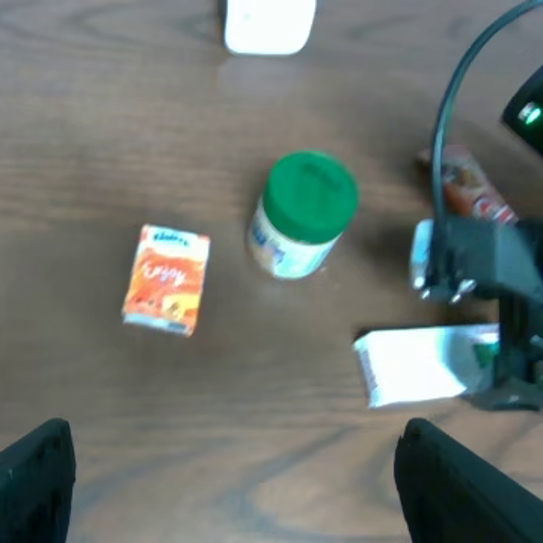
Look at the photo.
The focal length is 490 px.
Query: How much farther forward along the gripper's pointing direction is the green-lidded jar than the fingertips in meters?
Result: Roughly 0.260 meters.
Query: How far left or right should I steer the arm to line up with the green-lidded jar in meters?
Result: My estimate is 0.055 meters to the right.
